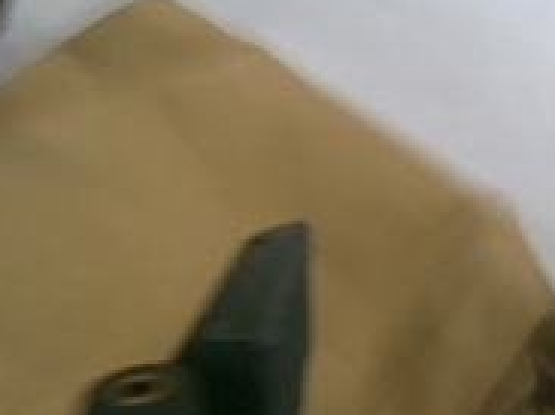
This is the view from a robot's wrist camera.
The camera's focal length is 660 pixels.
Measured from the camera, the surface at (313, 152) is 183 mm away.
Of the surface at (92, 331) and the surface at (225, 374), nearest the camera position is the surface at (225, 374).
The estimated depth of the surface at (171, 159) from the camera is 195 mm.
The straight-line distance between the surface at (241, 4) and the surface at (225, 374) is 202 mm.
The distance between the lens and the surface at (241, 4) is 251 mm.
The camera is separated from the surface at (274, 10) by 246 mm.
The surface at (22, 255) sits 180 mm from the camera.
